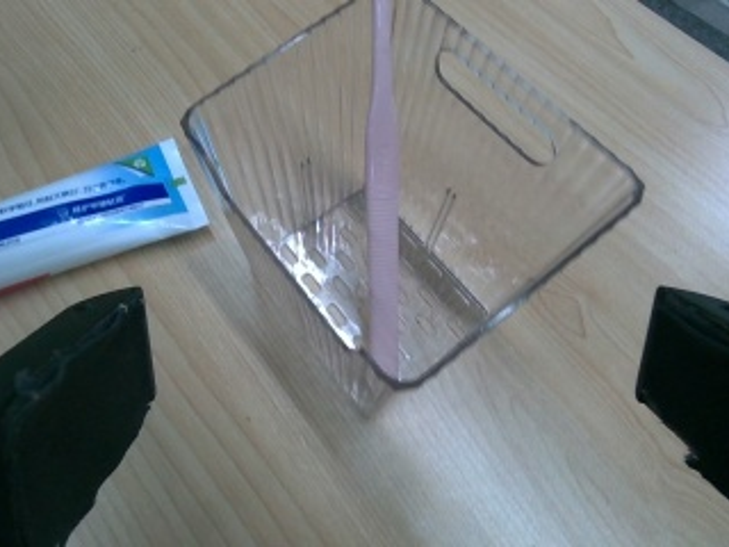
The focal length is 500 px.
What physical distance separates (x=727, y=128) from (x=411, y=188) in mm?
209

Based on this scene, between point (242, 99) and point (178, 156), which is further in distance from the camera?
point (178, 156)

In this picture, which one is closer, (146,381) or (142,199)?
(146,381)

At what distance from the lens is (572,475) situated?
0.711ft

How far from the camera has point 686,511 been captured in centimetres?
21.4

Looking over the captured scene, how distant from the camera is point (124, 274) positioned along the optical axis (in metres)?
0.242

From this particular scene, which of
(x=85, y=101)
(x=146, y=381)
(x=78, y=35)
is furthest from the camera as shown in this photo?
(x=78, y=35)

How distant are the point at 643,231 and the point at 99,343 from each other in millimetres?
277

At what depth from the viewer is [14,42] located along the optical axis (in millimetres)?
300

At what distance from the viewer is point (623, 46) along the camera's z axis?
32.5 cm

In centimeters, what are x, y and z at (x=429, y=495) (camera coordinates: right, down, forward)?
(2.7, 9.4, 21.0)

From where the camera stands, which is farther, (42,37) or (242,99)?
(42,37)

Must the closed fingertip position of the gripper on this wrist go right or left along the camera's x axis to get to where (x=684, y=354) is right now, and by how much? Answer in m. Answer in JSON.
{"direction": "right", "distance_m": 0.043}

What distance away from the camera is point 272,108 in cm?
17.5

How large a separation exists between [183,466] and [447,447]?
0.114 m

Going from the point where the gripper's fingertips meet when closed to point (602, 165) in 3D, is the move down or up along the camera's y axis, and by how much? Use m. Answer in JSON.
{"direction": "up", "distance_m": 0.038}

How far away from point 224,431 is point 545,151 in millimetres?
171

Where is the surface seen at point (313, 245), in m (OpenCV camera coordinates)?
(-0.026, -0.015, 0.253)

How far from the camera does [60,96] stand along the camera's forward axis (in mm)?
285

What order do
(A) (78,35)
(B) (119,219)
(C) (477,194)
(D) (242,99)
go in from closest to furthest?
1. (D) (242,99)
2. (C) (477,194)
3. (B) (119,219)
4. (A) (78,35)

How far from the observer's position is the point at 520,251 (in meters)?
0.207

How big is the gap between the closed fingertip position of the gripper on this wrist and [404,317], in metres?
0.129

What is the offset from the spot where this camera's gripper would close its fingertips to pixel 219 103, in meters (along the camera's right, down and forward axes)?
(-0.052, -0.061, 0.045)

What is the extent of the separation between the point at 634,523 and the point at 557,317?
0.092 meters

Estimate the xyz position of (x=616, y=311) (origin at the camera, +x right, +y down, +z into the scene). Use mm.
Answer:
(125, 19, 249)

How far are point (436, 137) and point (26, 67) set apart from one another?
261 mm

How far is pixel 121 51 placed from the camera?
301 millimetres
